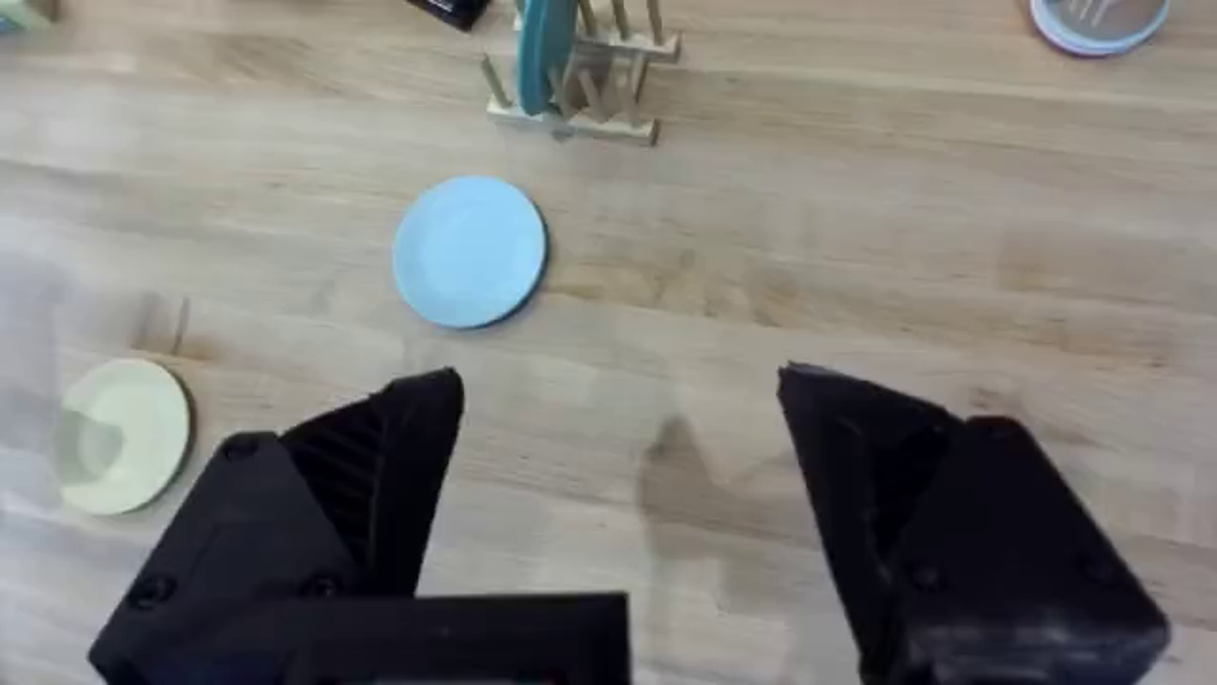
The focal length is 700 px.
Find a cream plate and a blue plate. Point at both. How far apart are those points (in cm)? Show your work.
Cream plate: pixel (122, 434), depth ≈ 52.3 cm
Blue plate: pixel (470, 250), depth ≈ 50.5 cm
Offset across the image ≈ 29.9 cm
Depth offset = 52.3 − 50.5 = 1.8 cm
Distance = √(offset across the image² + depth offset²) = √(29.9² + 1.8²) = 30.0 cm
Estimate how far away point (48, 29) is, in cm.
62.3
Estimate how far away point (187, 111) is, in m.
0.579
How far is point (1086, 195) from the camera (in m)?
0.448
